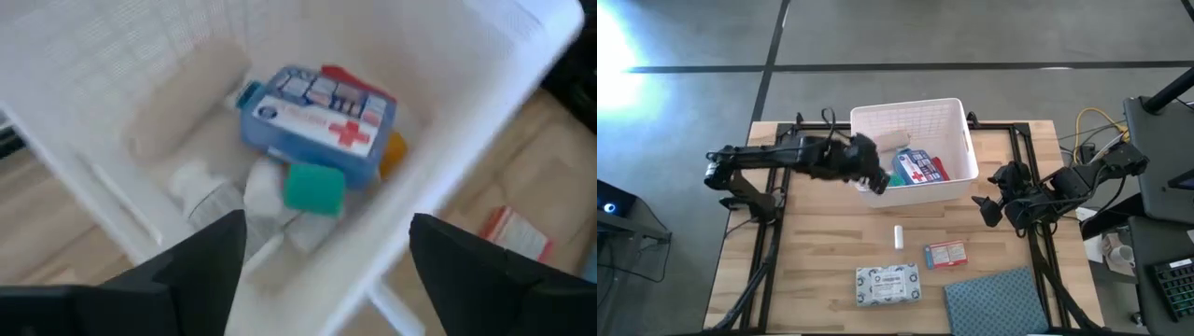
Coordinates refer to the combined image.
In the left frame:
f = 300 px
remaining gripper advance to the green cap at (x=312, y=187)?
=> 0.185m.
